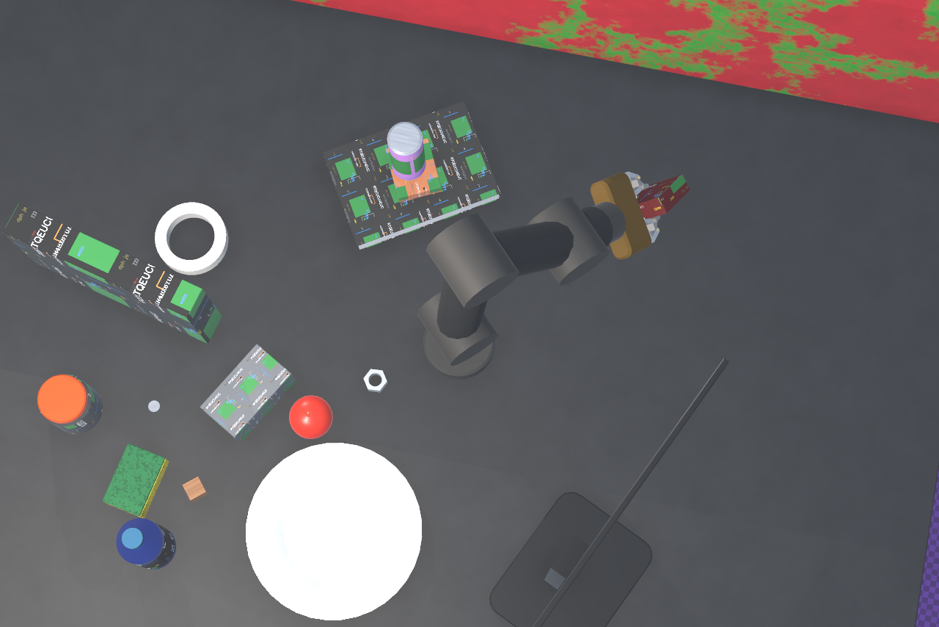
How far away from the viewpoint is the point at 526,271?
222.2cm

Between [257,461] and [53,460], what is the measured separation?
12.37 inches

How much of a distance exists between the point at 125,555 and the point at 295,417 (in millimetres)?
323

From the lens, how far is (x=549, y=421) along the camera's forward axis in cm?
258.4

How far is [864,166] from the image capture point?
266.7 centimetres

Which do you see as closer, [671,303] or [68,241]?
[68,241]

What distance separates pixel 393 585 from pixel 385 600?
0.026 metres

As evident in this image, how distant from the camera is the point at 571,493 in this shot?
2550 millimetres

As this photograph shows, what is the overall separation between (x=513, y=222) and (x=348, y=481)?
48.4cm

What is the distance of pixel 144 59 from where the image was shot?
2.721 meters

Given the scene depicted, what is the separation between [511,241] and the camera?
7.173ft

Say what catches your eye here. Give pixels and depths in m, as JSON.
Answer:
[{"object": "box", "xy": [248, 393], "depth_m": 2.536}, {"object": "jar", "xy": [70, 404], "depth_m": 2.492}]

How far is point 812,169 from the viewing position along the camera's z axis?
2667mm

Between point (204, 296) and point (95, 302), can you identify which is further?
point (95, 302)

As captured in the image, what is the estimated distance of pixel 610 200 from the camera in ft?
7.887

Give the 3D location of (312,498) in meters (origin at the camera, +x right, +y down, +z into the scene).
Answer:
(-0.240, 0.283, 2.559)

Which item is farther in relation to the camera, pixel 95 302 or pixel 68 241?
pixel 95 302

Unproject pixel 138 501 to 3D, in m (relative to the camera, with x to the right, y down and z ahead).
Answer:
(-0.500, 0.283, 2.526)
